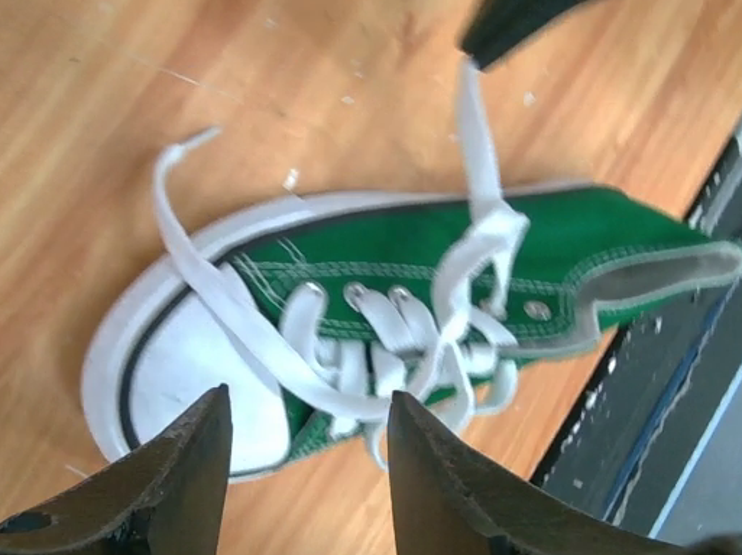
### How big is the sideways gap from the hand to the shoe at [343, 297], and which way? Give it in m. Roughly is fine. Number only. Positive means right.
+0.01

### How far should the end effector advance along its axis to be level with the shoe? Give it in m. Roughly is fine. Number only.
0.06

